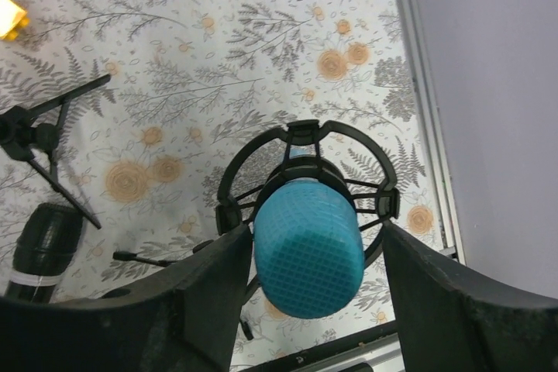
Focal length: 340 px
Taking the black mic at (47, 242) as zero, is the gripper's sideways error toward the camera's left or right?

Right.

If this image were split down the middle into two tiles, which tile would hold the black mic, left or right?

Left.

